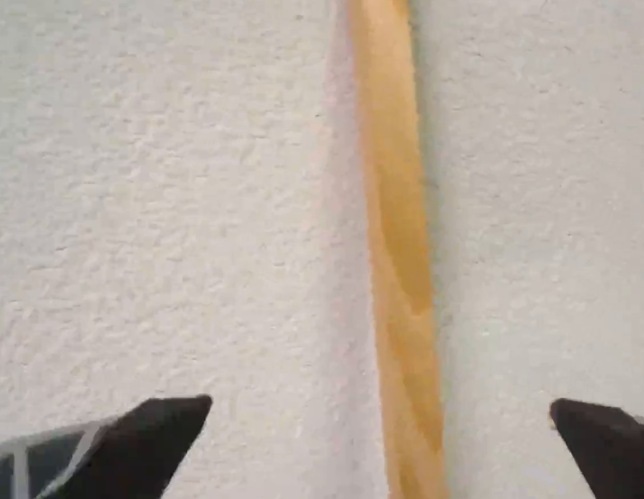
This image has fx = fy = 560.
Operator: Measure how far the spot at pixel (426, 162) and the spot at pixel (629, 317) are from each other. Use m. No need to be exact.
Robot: 0.17
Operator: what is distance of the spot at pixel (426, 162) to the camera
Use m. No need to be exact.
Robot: 0.26
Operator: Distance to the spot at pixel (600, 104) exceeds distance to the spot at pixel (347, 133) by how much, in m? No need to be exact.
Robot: 0.04
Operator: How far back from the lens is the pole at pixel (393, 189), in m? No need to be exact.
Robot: 0.21
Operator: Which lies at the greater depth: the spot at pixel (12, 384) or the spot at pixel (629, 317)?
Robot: spot at pixel (629, 317)
